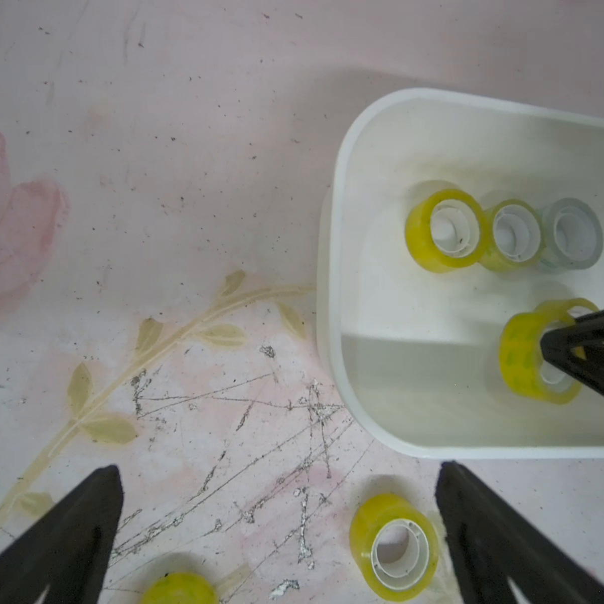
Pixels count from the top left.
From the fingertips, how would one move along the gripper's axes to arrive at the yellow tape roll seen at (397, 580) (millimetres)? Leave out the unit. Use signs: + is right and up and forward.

[+68, -138, +42]

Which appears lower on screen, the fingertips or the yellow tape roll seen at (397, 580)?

the yellow tape roll seen at (397, 580)

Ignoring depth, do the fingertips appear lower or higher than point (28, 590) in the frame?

higher

